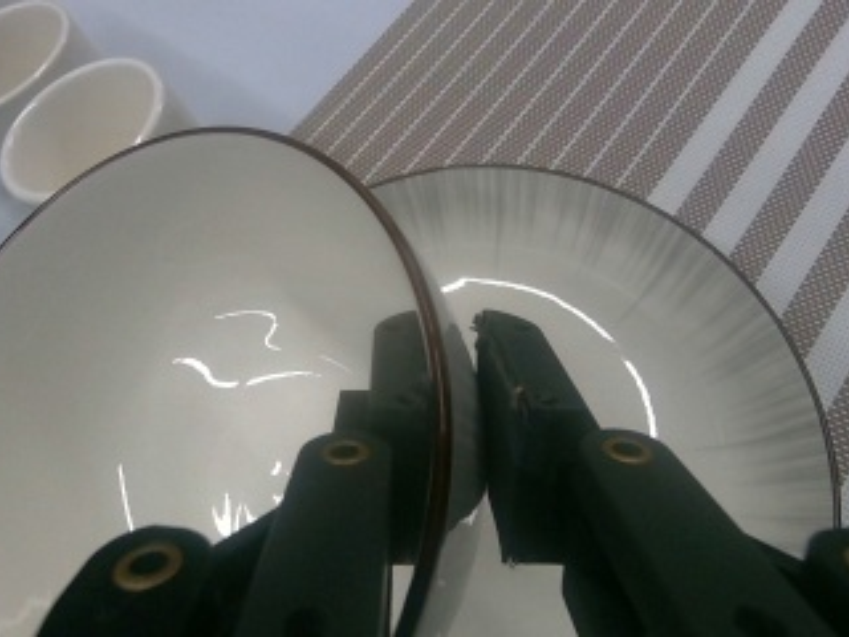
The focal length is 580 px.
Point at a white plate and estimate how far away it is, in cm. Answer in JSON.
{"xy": [545, 248], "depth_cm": 19.5}
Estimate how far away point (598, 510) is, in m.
0.062
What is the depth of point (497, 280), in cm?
20.0
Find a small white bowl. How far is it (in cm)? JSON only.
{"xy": [107, 107], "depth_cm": 21.2}
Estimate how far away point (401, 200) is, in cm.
20.0
